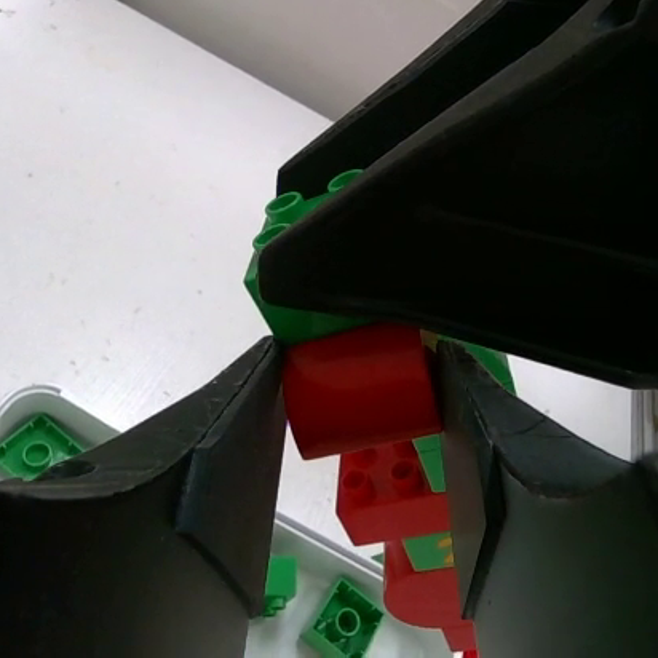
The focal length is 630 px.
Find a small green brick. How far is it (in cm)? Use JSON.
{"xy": [281, 570], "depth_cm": 31.7}
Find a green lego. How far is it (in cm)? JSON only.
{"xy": [37, 443], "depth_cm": 32.2}
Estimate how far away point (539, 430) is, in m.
0.088
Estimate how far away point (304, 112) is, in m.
0.653
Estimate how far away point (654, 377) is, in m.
0.114
